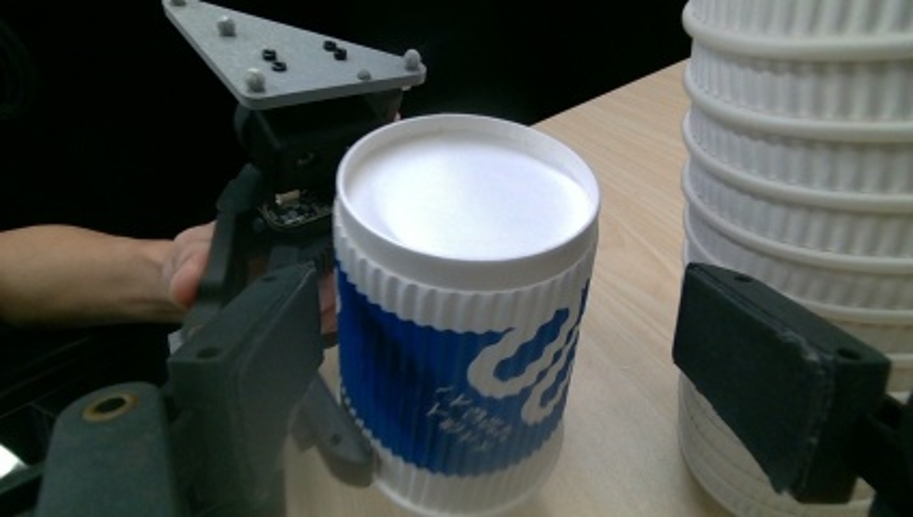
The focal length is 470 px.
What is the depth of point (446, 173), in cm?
11.6
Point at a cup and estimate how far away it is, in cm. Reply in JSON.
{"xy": [468, 313], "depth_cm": 9.5}
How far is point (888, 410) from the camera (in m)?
0.063
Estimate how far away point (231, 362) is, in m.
0.063
